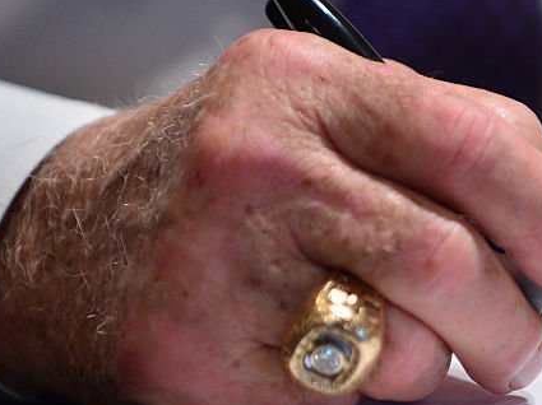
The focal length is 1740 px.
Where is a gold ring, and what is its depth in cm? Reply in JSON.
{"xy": [336, 335], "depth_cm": 38.2}
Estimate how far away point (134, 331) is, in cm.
40.2
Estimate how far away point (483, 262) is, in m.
0.388
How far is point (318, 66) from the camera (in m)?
0.391
